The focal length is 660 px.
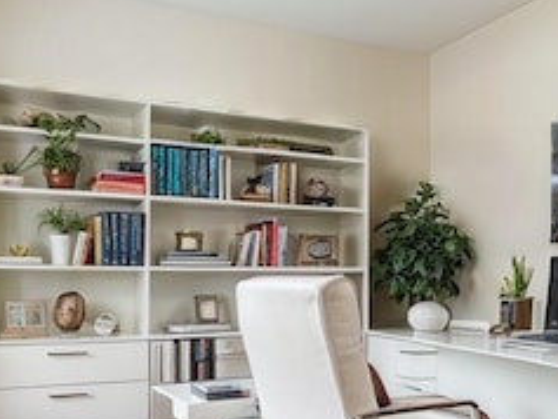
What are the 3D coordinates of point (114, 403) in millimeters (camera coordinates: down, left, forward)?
(949, 787, 3178)

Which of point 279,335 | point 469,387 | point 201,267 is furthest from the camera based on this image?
point 201,267

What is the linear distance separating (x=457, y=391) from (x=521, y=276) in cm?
71

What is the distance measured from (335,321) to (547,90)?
2.30 meters

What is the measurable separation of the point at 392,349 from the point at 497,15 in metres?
2.05

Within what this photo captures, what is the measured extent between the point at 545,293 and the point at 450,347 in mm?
872

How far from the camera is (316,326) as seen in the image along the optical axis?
1.88m

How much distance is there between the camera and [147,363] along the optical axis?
3.26m

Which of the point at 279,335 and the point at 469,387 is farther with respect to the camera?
the point at 469,387

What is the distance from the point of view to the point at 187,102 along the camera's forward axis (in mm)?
3772

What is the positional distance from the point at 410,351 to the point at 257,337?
4.51 ft

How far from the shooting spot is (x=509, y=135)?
378cm

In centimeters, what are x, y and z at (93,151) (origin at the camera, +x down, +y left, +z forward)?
(-29, 97, 363)

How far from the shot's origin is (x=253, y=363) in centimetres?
228

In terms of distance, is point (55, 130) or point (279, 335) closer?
point (279, 335)

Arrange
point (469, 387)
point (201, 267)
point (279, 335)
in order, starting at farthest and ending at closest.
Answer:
point (201, 267) → point (469, 387) → point (279, 335)

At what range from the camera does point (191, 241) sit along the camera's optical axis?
3639 mm

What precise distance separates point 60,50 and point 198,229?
117 cm

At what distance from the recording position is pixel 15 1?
3.60m

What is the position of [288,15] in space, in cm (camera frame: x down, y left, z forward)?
(-110, -7, 398)

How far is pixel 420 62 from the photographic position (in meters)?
4.58

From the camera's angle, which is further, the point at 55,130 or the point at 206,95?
the point at 206,95

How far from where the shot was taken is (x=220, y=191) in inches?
142
